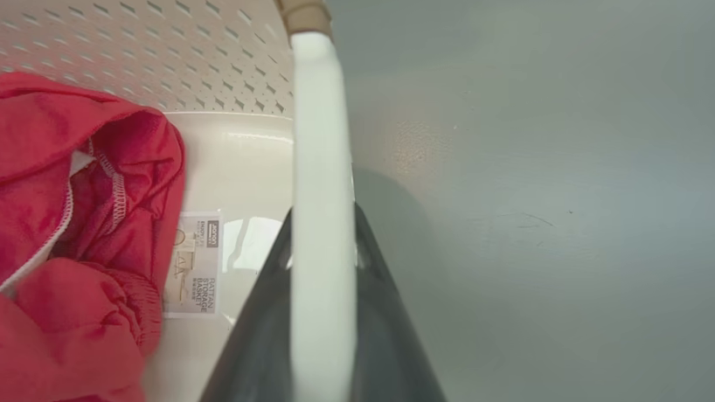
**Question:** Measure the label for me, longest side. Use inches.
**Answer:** 2.0

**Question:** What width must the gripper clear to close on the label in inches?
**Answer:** 1.0

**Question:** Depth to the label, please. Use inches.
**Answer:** 8.6

